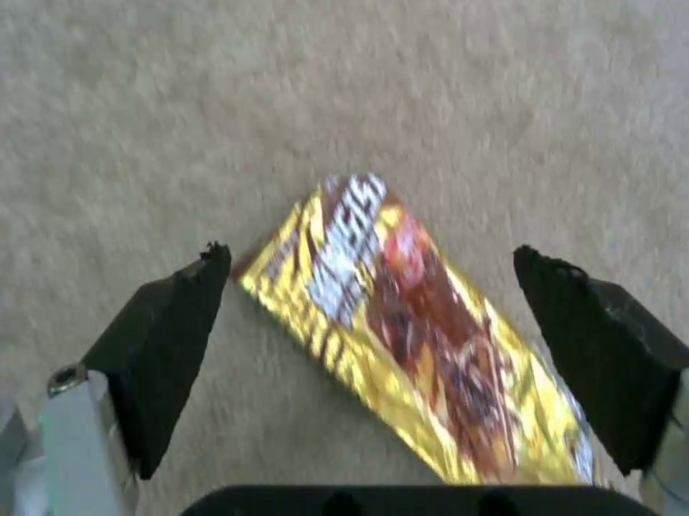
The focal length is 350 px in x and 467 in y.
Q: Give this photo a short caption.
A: Gold snack packet between gripper fingers
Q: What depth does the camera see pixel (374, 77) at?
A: Approx. 7.1 inches
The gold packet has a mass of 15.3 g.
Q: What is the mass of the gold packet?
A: 15.3 g
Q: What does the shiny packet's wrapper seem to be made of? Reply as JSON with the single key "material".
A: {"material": "foil or metallized plastic film"}
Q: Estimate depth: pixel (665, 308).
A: Approx. 7.3 inches
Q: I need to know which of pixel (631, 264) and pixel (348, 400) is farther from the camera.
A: Pixel (631, 264)
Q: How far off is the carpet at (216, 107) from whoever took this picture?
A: Approx. 6.2 inches
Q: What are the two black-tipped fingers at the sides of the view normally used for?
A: Gripping and picking up objects
